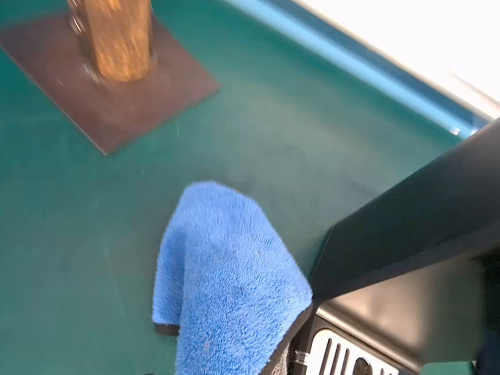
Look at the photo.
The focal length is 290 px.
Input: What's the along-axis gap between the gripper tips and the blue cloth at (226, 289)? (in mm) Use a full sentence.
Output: The axial distance from the jaws to the blue cloth at (226, 289) is 62mm.
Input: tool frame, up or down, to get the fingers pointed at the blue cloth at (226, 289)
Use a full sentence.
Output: For pointing at the blue cloth at (226, 289), the required vertical shift in gripper coordinates is down.
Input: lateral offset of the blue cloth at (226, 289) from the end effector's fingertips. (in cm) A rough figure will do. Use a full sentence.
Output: Relative to the jaws, the side-to-side position of the blue cloth at (226, 289) is 3cm to the left.
